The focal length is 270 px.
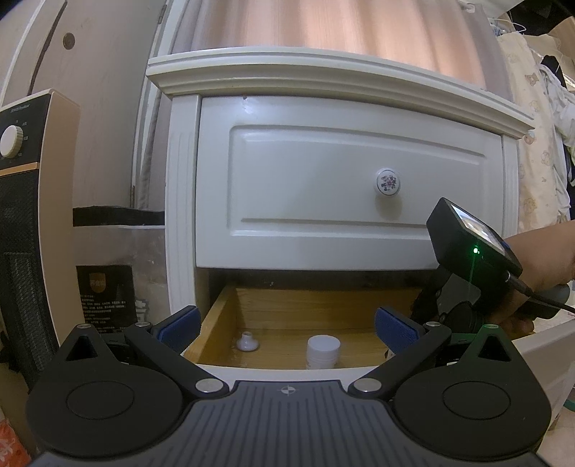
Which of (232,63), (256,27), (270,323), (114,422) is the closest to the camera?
(114,422)

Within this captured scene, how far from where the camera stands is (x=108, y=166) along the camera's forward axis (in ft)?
1.966

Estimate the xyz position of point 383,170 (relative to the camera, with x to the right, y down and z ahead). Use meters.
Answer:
(0.098, -0.074, 0.255)

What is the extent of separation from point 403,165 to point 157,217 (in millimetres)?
359

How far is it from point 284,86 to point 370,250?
0.652 feet

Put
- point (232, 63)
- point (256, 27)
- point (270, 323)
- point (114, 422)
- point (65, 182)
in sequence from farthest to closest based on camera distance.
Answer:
point (256, 27) > point (270, 323) > point (65, 182) > point (232, 63) > point (114, 422)

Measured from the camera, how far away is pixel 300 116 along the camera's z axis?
264mm

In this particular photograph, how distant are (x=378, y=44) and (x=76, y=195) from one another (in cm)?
100.9

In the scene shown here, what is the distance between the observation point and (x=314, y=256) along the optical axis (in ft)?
0.929

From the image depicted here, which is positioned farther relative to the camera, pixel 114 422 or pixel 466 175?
pixel 466 175

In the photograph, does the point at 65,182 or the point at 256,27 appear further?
the point at 256,27

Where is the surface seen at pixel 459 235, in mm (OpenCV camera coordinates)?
(111, -5, 147)

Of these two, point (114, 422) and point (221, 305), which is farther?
point (221, 305)

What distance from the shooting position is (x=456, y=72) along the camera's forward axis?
27.45 inches

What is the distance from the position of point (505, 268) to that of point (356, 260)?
163mm

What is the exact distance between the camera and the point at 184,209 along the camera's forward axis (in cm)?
26.8

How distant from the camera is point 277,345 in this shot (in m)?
0.368

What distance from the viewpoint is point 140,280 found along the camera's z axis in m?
0.424

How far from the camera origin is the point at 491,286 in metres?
0.153

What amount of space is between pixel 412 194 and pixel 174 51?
0.800 meters

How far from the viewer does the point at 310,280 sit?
1.341 ft

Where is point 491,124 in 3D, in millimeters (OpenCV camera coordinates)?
(274, -160, 256)

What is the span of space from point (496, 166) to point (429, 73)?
0.528ft
